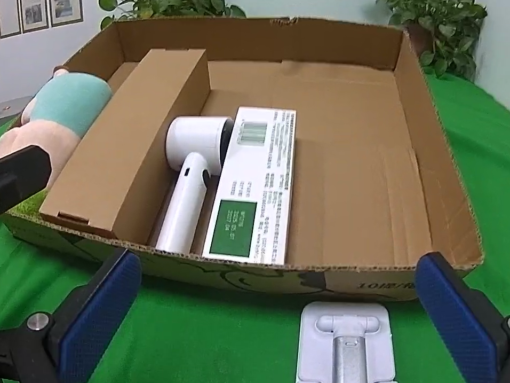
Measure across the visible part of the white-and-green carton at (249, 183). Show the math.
Actual span ~ 6.0 cm
Edges: (219, 181), (291, 188)
Apparent span = sqrt((291 - 219)**2 + (188 - 181)**2) = 72 px
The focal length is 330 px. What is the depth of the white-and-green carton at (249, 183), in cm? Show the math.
Distance from the camera = focal length * actual span / apparent span = 330 * 6.0 / 72 = 27.5 cm
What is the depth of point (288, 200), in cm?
25.7
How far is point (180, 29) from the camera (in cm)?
44.1
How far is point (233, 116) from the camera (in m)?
0.382
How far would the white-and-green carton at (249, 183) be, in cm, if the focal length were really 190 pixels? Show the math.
Distance from the camera = focal length * actual span / apparent span = 190 * 6.0 / 72 = 15.8 cm
